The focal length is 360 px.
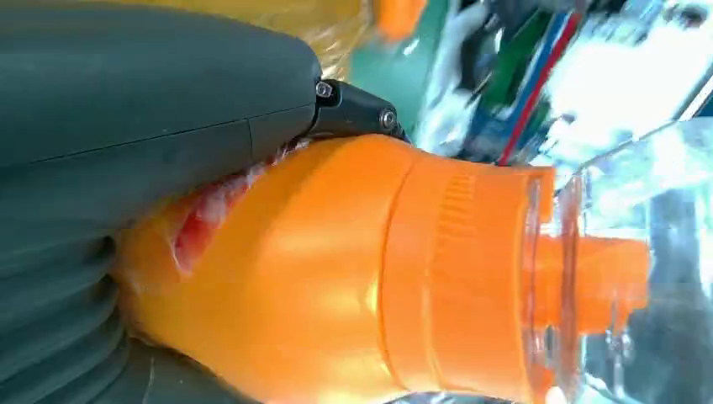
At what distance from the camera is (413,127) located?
2.519 ft

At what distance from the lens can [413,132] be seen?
30.72 inches
